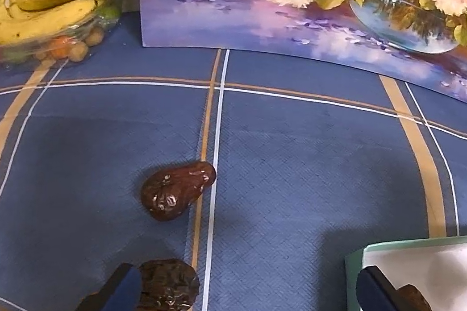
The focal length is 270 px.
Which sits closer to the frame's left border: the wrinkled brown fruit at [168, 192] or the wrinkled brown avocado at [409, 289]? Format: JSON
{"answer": "the wrinkled brown fruit"}

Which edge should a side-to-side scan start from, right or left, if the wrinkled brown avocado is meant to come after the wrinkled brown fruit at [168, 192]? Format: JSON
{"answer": "left"}

